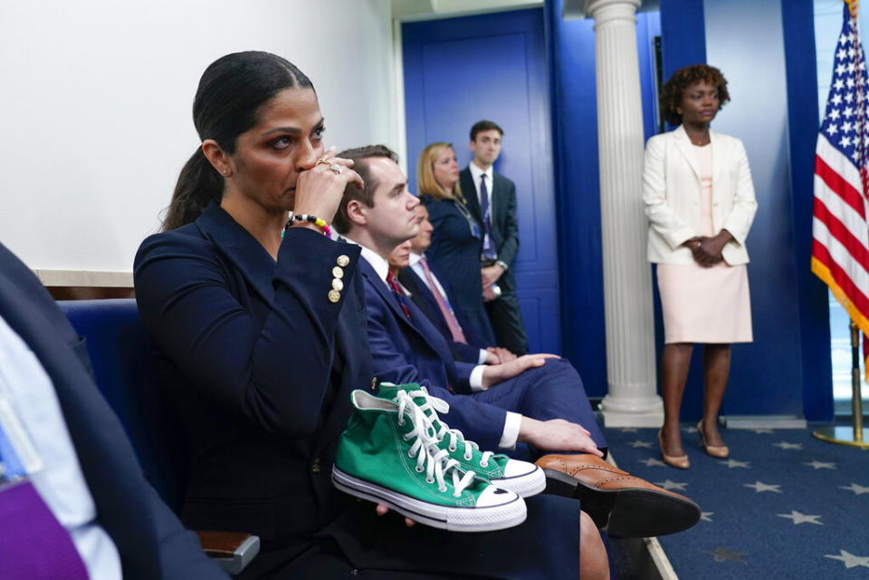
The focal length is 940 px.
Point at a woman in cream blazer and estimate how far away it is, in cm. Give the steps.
Location: (697, 246)
Edges: (686, 467), (697, 67)
Size in the image = sqrt((697 - 686)^2 + (467 - 67)^2) = 400 px
True size: about 140.9 cm
Depth = focal length * true size / size in the image = 940 * 140.9 / 400 = 331.1 cm
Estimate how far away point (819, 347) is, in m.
3.702
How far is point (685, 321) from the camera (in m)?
3.253
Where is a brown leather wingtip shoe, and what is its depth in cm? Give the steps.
Location: (617, 497)
Edges: (538, 463), (692, 525)
Size in the image = sqrt((692 - 538)^2 + (525 - 463)^2) = 166 px
True size: about 27.9 cm
Depth = focal length * true size / size in the image = 940 * 27.9 / 166 = 158.0 cm
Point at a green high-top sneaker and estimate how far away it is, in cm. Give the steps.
Location: (415, 470)
Edges: (347, 427), (510, 526)
Size in the image = sqrt((510 - 347)^2 + (526 - 427)^2) = 191 px
True size: about 26.9 cm
Depth = focal length * true size / size in the image = 940 * 26.9 / 191 = 132.4 cm
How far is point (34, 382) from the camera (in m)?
0.916
